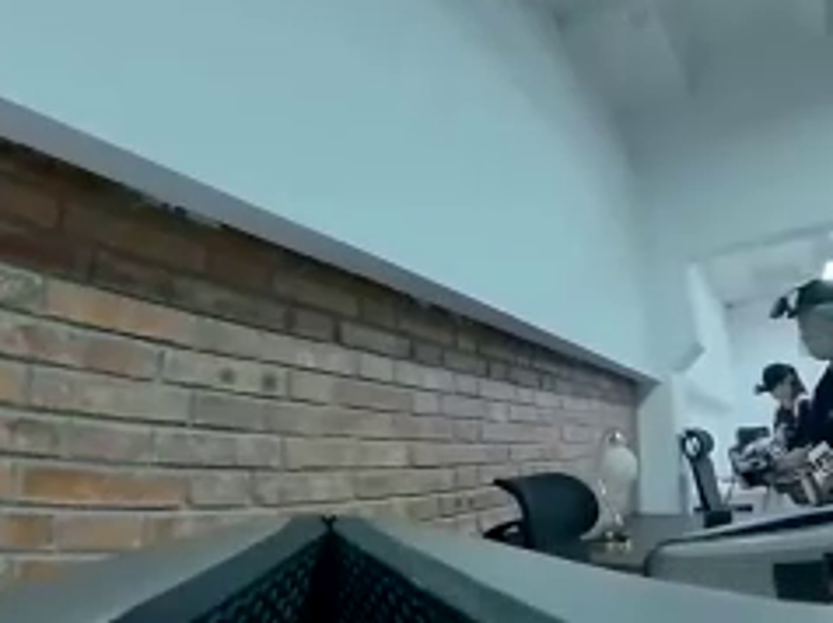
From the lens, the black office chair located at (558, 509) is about 1038 mm away.
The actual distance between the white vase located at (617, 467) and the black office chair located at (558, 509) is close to 876 mm.
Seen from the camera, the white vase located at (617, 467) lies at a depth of 1712 mm.
